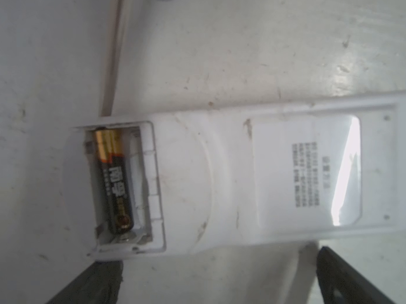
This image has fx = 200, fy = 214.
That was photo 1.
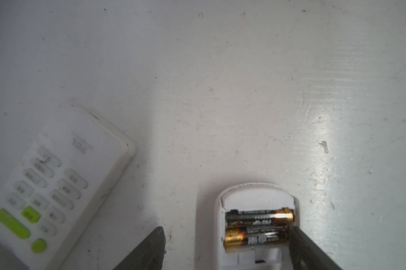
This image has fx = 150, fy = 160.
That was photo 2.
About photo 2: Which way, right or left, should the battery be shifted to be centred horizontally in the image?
left

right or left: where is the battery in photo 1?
left

